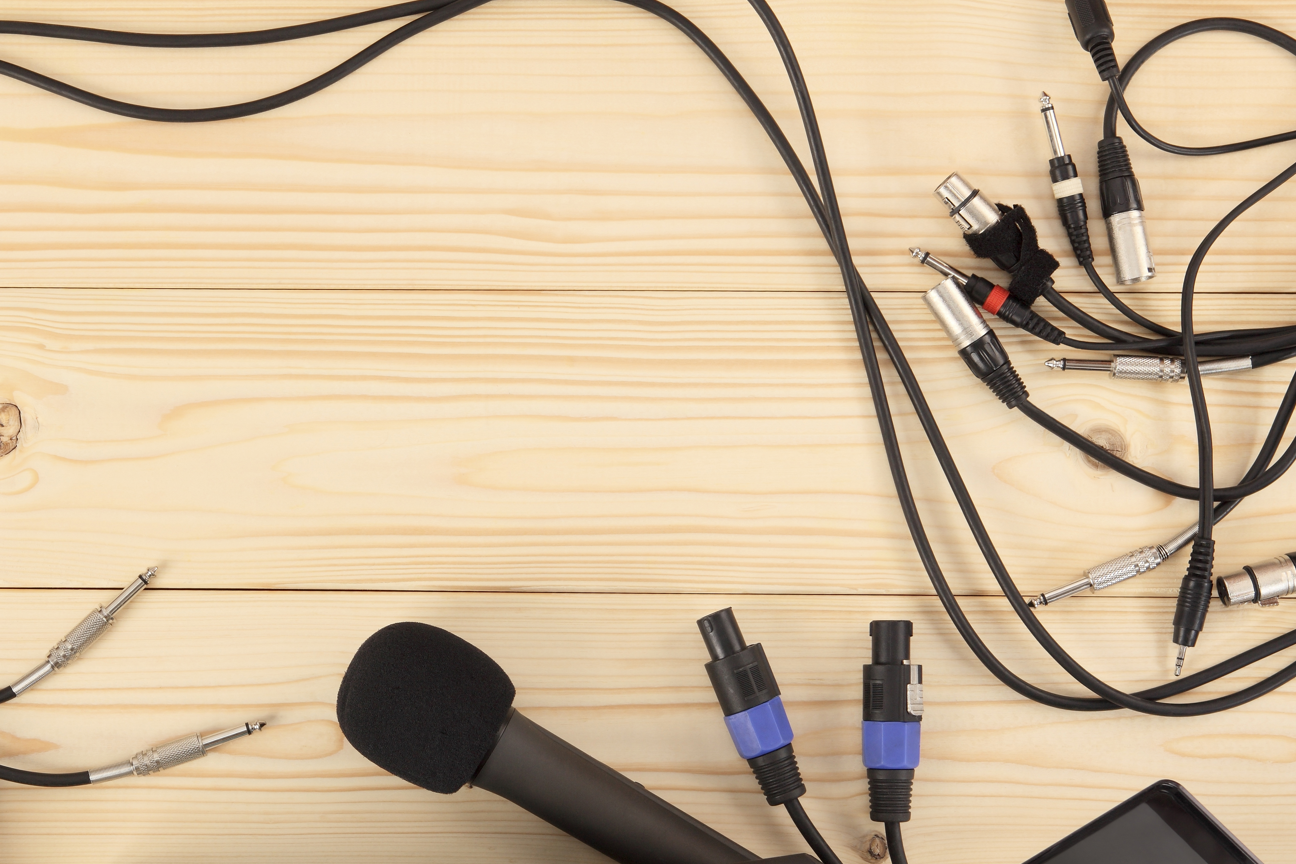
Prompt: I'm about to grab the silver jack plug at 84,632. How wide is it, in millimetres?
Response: 10 millimetres

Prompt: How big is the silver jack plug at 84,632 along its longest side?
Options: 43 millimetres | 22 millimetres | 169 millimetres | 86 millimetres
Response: 86 millimetres

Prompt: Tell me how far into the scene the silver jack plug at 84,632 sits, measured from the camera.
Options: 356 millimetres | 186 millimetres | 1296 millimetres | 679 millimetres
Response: 679 millimetres

